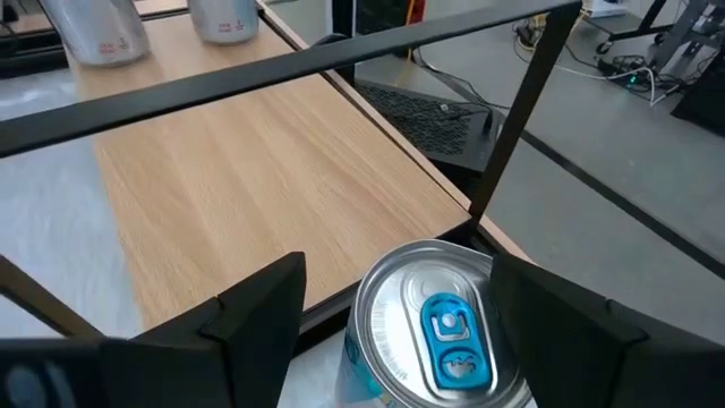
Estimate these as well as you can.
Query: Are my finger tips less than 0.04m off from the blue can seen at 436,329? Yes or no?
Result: yes
